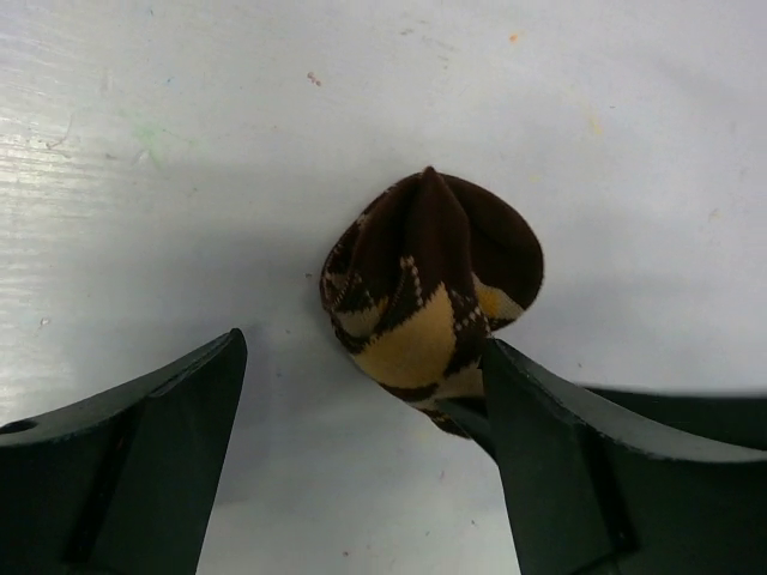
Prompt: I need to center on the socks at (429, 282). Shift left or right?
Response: Right

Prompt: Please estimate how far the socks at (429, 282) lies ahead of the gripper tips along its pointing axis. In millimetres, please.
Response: 18 millimetres

